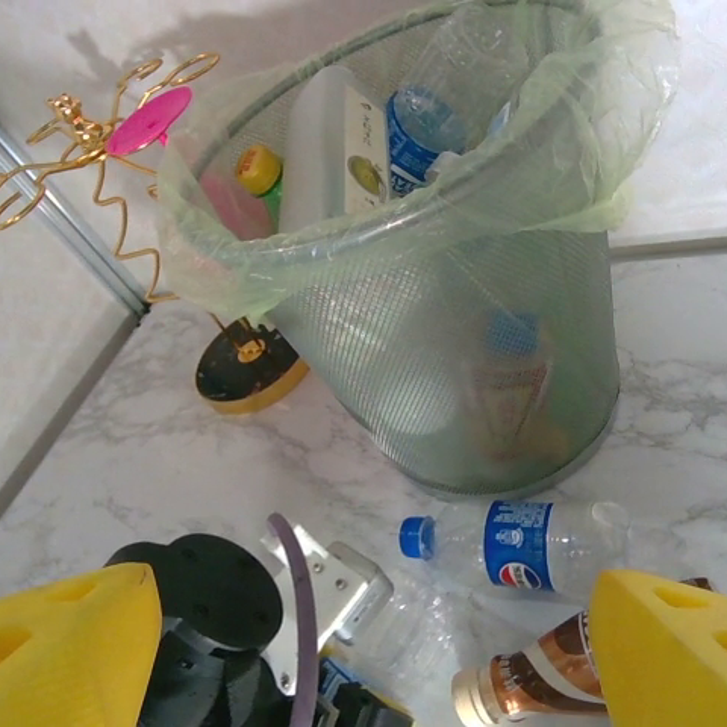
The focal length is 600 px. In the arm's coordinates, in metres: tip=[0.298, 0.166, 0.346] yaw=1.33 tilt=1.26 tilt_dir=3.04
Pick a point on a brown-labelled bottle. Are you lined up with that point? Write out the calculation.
Brown-labelled bottle: pixel (538, 685)
Spot straight below the gripper: below the image
Offset right in the image ≈ -0.020 m
Offset up in the image ≈ 0.076 m
Image right, in the arm's axes = (cos(yaw), sin(yaw)) = (cos(1.33), sin(1.33)) = (0.238, 0.971)
Image up, in the arm's axes = (-sin(yaw), cos(yaw)) = (-0.971, 0.238)
Move = offset right * image right + offset up * image up = -0.020 * (0.238, 0.971) + 0.076 * (-0.971, 0.238) = (-0.079, -0.001) m
New position = tip + move = (0.298, 0.166) + (-0.079, -0.001) = (0.219, 0.165) m
Length of the move = sqrt((-0.079)^2 + (-0.001)^2) = 0.079 m
Lined up (within 0.02 m)? 0.079 >= 0.02, so no
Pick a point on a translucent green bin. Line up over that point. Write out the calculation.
Translucent green bin: pixel (402, 303)
Spot straight below the gripper: below the image
Offset right in the image ≈ -0.024 m
Offset up in the image ≈ 0.196 m
Image right, in the arm's axes = (cos(yaw), sin(yaw)) = (cos(1.33), sin(1.33)) = (0.238, 0.971)
Image up, in the arm's axes = (-sin(yaw), cos(yaw)) = (-0.971, 0.238)
Move = offset right * image right + offset up * image up = -0.024 * (0.238, 0.971) + 0.196 * (-0.971, 0.238) = (-0.196, 0.023) m
New position = tip + move = (0.298, 0.166) + (-0.196, 0.023) = (0.102, 0.189) m
Length of the move = sqrt((-0.196)^2 + 0.023^2) = 0.197 m
Lined up before the move (within 0.02 m)? 0.197 >= 0.02, so no
